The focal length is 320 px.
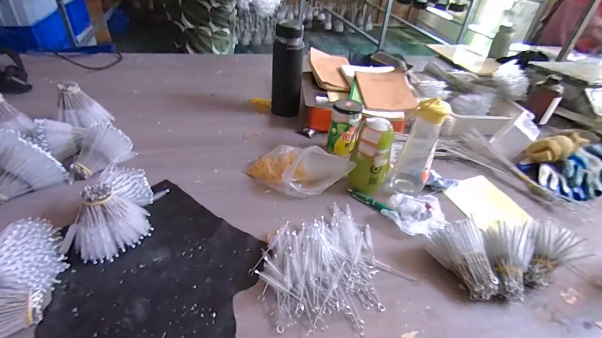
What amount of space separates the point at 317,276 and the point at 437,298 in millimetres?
186

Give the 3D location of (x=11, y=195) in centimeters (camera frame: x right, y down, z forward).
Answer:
(-50.9, 4.6, 55.9)

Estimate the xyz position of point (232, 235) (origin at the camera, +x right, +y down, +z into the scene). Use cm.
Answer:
(-11.7, 11.3, 54.2)

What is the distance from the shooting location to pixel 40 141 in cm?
62.6

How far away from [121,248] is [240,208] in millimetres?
200

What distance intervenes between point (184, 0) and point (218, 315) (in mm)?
1323

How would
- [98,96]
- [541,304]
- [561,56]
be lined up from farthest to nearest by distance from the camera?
[561,56] > [98,96] > [541,304]

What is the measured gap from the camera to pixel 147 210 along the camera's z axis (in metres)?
0.56

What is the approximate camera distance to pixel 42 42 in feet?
6.93

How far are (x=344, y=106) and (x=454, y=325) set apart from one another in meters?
0.45

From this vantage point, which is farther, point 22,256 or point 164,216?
point 164,216

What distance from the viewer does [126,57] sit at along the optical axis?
1.12 m

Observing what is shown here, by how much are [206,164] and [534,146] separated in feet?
2.47

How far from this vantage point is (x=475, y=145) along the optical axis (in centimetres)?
77.3

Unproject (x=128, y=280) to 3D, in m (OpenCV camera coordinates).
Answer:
(-0.253, 0.163, 0.465)

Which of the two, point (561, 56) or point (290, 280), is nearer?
point (290, 280)

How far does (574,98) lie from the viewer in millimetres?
962

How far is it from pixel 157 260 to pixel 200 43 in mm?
1205

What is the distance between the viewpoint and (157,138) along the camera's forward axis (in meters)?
0.76

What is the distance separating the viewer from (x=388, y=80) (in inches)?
34.93

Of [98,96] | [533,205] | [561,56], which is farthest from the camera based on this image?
[561,56]

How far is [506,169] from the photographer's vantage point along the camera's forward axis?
729 millimetres

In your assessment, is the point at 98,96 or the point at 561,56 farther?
the point at 561,56
